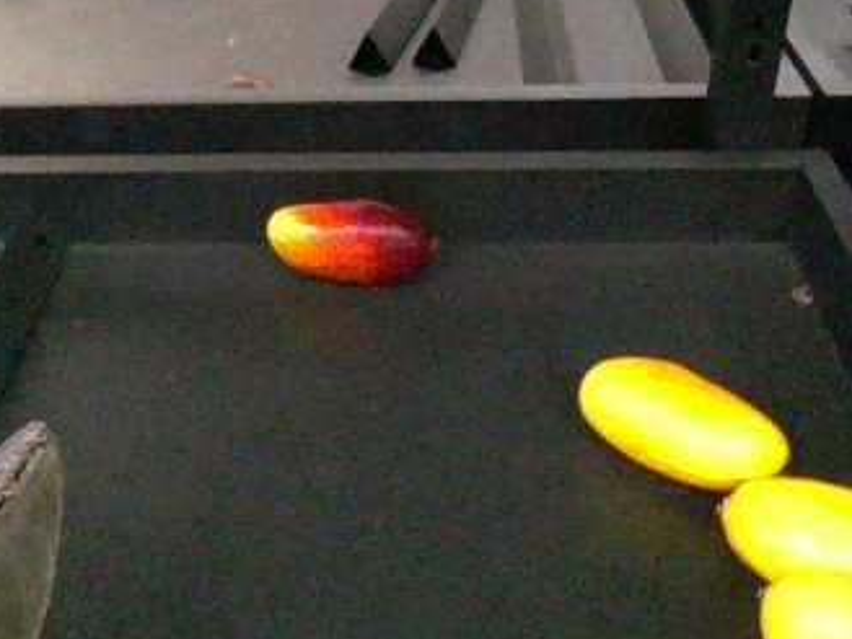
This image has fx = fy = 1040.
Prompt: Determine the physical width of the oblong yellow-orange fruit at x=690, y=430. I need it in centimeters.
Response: 6.2

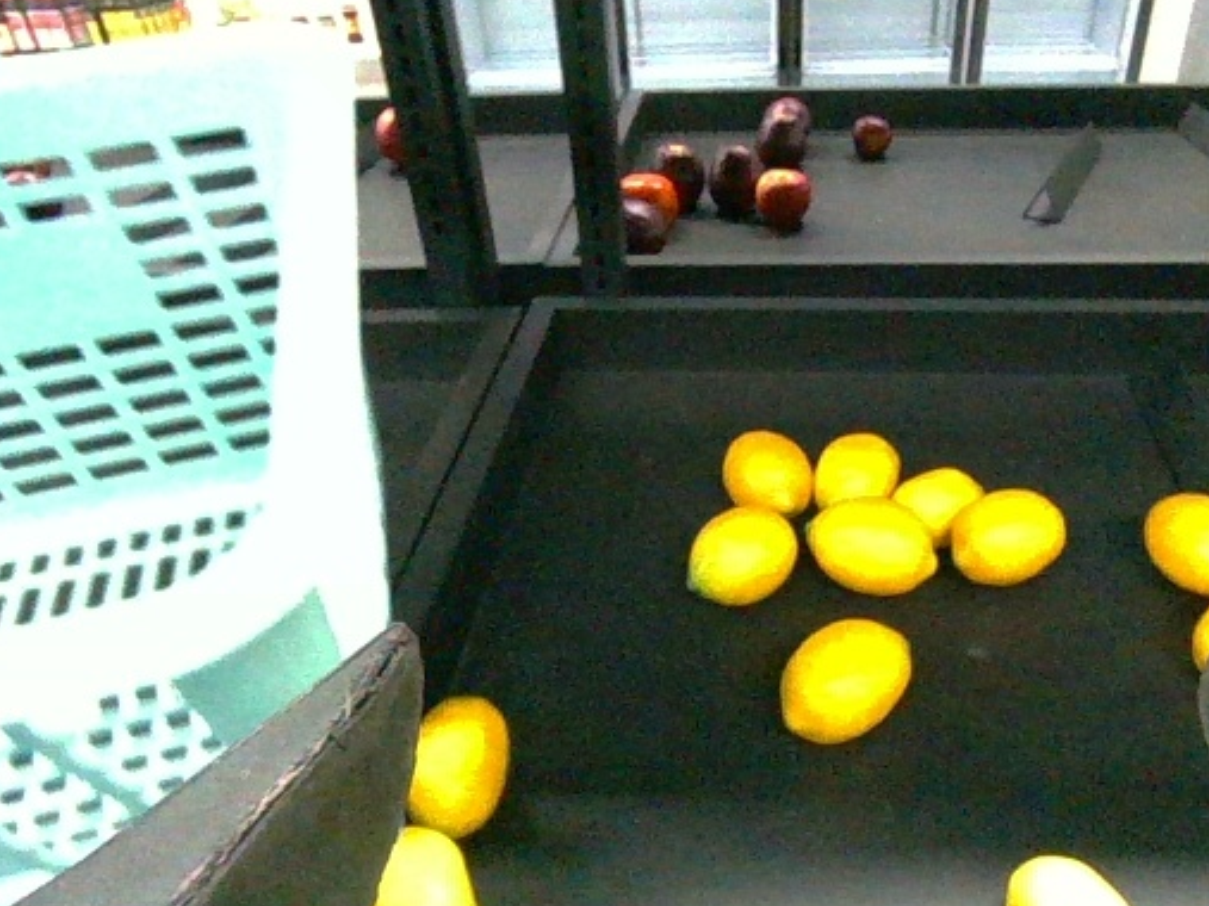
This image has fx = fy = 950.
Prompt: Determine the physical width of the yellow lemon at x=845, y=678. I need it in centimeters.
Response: 8.7

